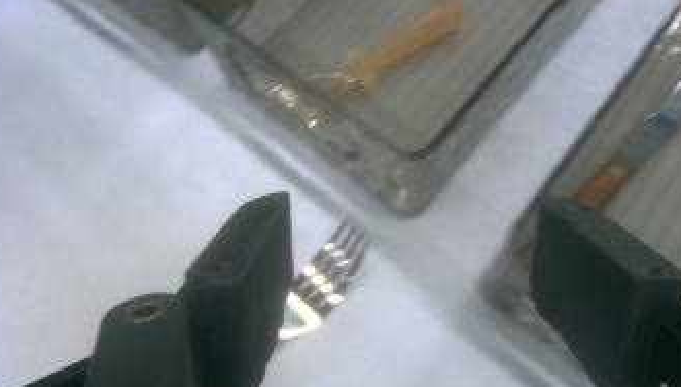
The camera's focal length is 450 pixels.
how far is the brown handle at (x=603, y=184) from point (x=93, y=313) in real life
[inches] 10.9 inches
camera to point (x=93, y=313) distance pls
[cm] 23.8 centimeters
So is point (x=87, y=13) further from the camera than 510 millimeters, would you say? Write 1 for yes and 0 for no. 0
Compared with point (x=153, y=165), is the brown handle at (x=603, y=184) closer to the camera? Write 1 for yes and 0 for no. 1
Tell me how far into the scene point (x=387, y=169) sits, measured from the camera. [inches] 7.5 inches
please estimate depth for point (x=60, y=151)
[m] 0.278 meters
